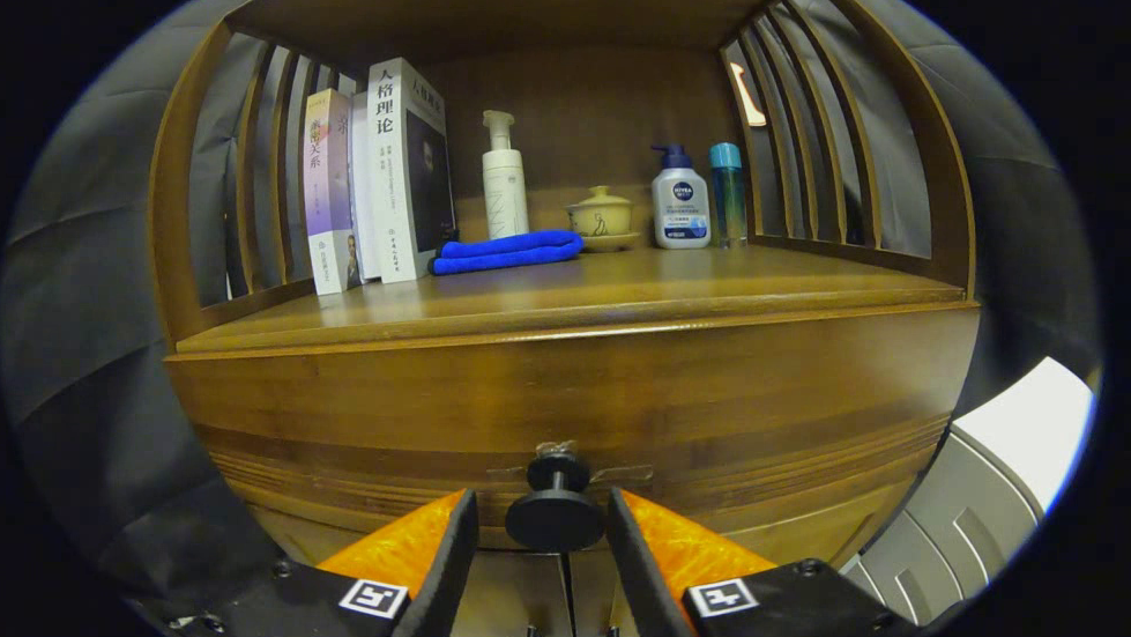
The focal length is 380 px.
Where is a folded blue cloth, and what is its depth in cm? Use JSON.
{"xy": [507, 251], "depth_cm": 31.8}
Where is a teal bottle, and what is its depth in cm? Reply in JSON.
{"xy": [727, 192], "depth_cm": 35.5}
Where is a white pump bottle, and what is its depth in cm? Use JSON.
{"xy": [503, 180], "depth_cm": 34.7}
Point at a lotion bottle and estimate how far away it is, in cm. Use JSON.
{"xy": [681, 204], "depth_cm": 36.0}
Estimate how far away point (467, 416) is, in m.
0.147
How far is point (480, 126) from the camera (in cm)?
41.4
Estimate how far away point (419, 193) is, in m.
0.322
